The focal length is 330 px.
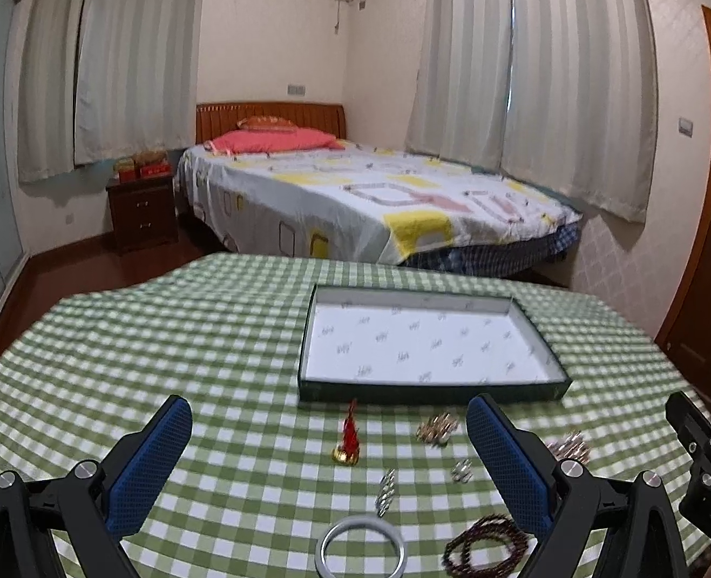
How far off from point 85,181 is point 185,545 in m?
2.480

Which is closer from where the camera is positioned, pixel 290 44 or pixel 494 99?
pixel 494 99

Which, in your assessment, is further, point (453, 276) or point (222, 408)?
point (453, 276)

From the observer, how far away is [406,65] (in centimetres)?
212.8

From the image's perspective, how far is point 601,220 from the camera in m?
1.407

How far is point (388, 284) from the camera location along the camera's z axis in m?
0.630

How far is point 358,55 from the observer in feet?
8.028

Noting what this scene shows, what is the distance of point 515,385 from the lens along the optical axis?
0.326 meters

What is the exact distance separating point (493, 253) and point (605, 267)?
1.013 metres

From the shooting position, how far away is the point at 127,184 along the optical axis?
64.49 inches

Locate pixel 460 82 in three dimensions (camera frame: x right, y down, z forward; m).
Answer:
(0.680, -1.297, 1.738)

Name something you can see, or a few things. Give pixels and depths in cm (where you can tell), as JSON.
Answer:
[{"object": "white bangle", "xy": [361, 557]}, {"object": "bed", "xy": [384, 200], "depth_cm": 86.2}, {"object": "stud", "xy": [462, 470], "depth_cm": 26.1}, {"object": "gold brooch", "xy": [435, 431], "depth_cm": 29.7}, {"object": "shallow dark box", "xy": [541, 387], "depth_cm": 33.1}, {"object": "table", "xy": [114, 346], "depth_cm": 36.2}]

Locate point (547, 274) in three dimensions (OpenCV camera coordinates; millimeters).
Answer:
(1140, -100, 1746)

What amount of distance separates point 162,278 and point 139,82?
1.979 metres

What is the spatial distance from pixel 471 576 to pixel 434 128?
2.328m

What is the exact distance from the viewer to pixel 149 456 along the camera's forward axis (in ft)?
0.232

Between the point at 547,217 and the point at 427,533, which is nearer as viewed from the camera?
the point at 427,533

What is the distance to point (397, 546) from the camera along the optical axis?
197 millimetres
